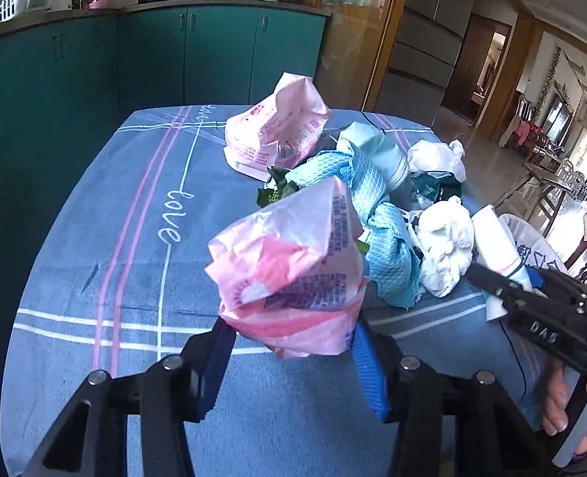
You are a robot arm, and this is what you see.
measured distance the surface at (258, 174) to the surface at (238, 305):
0.206m
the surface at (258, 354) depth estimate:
0.149m
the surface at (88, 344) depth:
0.124m
